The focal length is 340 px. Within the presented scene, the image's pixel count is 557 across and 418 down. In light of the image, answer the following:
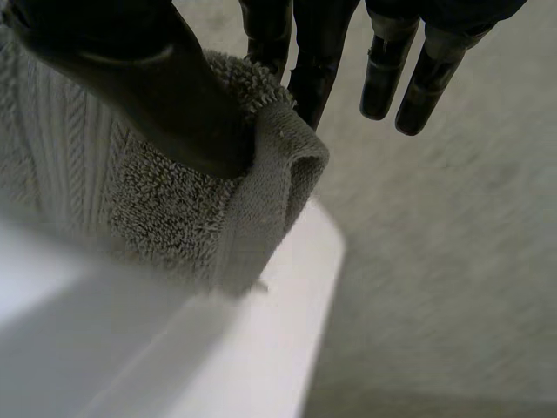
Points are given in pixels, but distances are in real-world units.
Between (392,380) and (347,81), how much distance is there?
0.58 meters

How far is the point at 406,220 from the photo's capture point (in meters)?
0.59

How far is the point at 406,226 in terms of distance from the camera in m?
0.59

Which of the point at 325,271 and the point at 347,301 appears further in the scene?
the point at 347,301

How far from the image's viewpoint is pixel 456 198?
0.55 meters

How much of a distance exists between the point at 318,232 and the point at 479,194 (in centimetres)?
26.1

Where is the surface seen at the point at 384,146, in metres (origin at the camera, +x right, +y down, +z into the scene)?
(0.179, -0.098, 0.564)

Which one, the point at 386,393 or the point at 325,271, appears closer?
the point at 325,271

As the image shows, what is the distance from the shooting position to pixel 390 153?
1.850 ft

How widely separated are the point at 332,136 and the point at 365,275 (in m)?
0.26

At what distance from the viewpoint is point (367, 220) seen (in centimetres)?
60.8

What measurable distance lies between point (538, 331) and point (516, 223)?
7.85 inches

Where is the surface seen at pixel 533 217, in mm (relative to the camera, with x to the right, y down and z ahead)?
(401, 17, 528)

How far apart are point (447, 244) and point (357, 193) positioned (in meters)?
0.17

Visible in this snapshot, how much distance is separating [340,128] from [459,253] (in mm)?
293

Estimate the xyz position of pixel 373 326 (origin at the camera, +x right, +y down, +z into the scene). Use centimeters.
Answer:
(19.1, 23.3, 66.5)

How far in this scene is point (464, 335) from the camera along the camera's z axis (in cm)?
61.6

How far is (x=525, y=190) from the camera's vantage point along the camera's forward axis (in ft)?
1.71

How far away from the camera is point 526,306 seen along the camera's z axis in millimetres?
569

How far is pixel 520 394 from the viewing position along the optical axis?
2.025 feet
